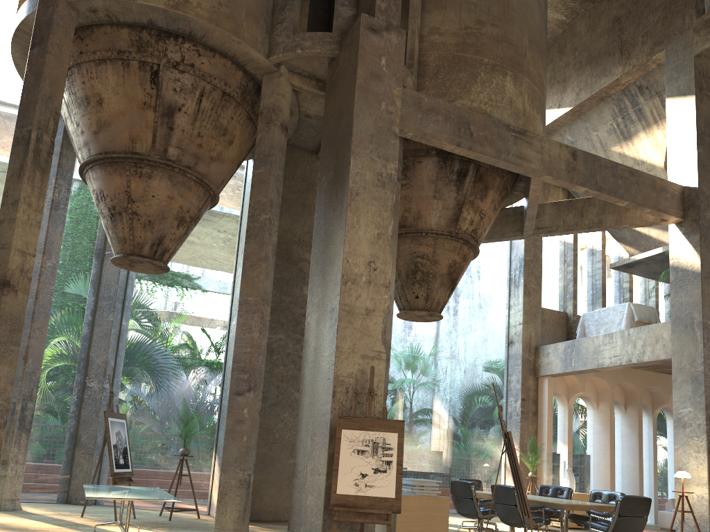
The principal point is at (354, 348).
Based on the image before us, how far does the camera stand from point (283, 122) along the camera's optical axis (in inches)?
335

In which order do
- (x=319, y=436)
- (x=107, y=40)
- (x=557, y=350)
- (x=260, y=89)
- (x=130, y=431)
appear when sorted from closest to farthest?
(x=319, y=436)
(x=107, y=40)
(x=260, y=89)
(x=557, y=350)
(x=130, y=431)

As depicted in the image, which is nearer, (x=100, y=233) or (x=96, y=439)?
(x=96, y=439)

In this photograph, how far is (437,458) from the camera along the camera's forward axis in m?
51.4

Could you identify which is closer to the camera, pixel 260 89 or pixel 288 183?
pixel 260 89

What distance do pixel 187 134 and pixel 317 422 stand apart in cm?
442

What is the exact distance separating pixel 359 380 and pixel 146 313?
35653 mm

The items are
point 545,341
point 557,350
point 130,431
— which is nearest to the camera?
point 557,350

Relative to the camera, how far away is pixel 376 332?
6.95 m

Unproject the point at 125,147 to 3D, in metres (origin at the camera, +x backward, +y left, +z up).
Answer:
(-8.16, 3.08, 2.69)

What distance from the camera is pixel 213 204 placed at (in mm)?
9551

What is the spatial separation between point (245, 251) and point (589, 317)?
9.05m

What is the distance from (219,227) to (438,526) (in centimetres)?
4383

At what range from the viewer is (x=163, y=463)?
40002 mm

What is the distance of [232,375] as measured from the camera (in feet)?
25.6

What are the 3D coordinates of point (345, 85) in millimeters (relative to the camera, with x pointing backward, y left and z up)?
(-7624, 117, 3291)

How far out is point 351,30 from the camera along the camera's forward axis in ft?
25.3

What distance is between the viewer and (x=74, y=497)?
1044cm

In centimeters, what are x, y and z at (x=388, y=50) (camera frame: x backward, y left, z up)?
(-755, -42, 370)

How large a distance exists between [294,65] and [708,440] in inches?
341

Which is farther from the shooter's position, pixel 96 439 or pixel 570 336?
pixel 570 336

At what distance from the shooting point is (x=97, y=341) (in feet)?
35.8

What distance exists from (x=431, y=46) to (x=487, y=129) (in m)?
1.63
